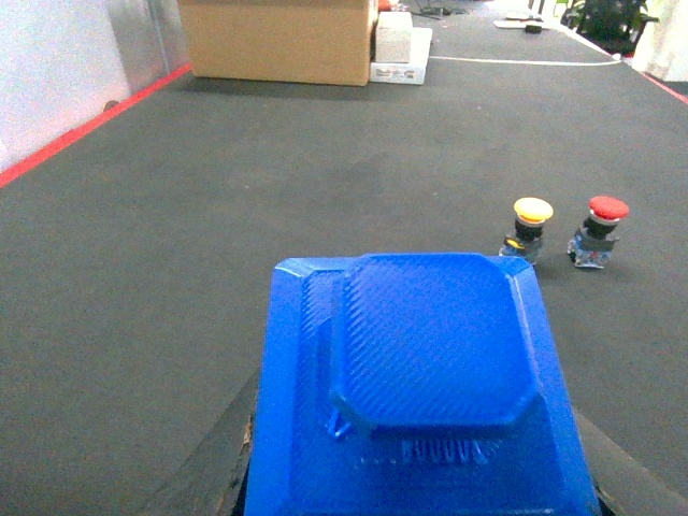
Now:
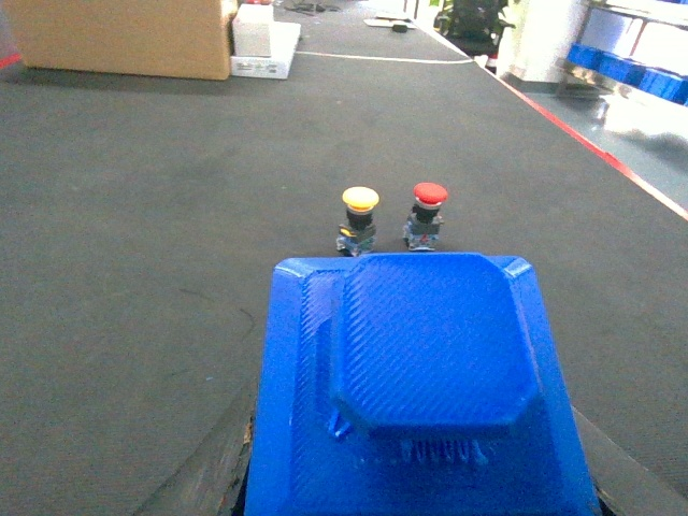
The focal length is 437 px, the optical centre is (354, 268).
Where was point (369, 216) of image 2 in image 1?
[540, 229]
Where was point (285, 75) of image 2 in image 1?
[421, 81]
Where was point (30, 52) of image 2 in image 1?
[200, 63]
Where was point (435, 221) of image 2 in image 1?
[609, 238]
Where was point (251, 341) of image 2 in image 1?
hidden
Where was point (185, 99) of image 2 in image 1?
[330, 104]
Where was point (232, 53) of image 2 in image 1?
[372, 59]
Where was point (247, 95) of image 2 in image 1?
[388, 100]
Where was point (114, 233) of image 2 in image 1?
[284, 230]
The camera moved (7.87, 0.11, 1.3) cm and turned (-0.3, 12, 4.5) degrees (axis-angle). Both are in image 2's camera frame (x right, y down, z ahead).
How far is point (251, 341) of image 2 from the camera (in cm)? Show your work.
Match in image 1: hidden, so can't triangulate
Depth by eye ~ 40.1 cm
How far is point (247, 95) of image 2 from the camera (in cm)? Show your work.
Match in image 1: (388, 100)
Lens distortion: small
Corrected for the turn = (388, 100) rotated by (0.3, -12, -4.5) degrees = (283, 97)
Shift in x = 283 - 247 = 36 px
Pixels from centre = 283 - 354 = -71 px
Depth = (focal length * move right - pixels from centre * move ahead) / shift = (437 * 7.87 - (-71) * 1.3) / 36 = (3439.19 - (-92.3)) / 36 = 3531.49 / 36 = 98.1 cm
